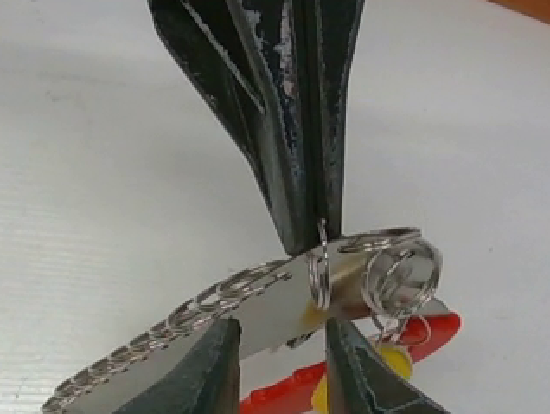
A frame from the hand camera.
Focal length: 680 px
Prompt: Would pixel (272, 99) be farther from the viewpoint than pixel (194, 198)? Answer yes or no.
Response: No

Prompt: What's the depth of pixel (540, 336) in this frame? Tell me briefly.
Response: It's 12.6in away.

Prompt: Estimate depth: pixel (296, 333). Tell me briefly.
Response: The camera is 6.7in from pixel (296, 333).

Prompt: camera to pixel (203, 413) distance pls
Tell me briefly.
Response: Depth: 3.5in.

